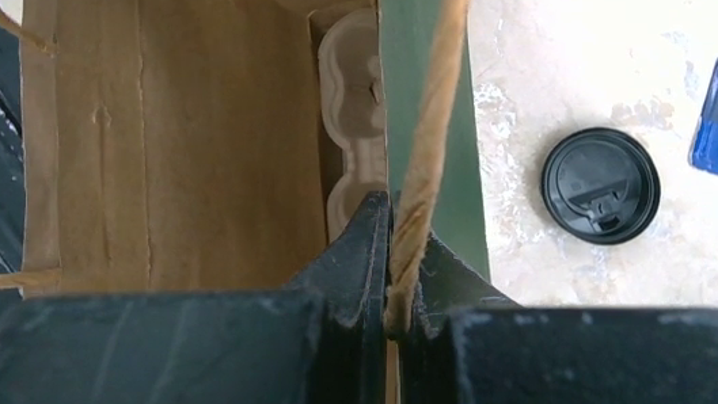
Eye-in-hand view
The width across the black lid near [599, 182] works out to 9 centimeters.
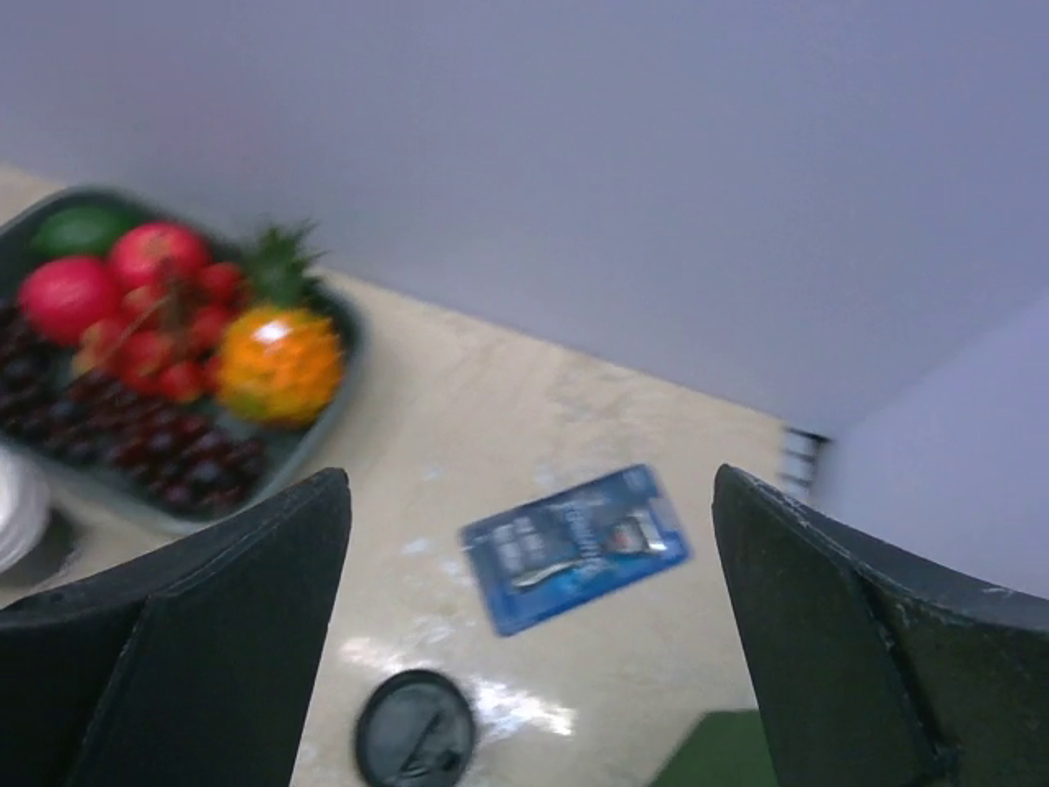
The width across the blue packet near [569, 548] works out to 10 centimeters.
